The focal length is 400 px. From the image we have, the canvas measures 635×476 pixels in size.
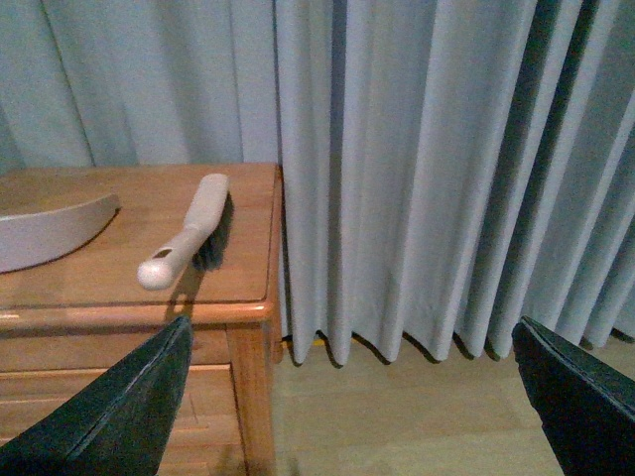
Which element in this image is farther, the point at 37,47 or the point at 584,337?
the point at 584,337

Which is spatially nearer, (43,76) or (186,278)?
(186,278)

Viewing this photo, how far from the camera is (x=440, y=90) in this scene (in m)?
0.67

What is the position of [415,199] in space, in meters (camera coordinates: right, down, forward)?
(0.189, -0.083, 0.765)

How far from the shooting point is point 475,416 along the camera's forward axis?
877 mm

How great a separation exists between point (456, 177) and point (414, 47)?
25.8cm

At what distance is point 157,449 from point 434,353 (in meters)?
0.99

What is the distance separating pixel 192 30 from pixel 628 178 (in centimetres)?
85.1

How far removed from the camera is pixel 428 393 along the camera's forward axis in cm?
93.6

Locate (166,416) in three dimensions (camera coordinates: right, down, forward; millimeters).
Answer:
(-34, 39, 88)

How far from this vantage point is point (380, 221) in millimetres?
838

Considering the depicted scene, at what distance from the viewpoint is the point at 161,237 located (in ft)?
1.65

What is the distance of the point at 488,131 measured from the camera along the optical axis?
2.277 ft

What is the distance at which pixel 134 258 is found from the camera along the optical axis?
1.527ft

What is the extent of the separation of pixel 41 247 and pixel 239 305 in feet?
0.80

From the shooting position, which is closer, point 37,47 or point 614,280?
point 37,47

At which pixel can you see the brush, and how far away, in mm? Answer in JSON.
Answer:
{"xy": [188, 239], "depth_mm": 357}

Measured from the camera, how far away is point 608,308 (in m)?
0.97
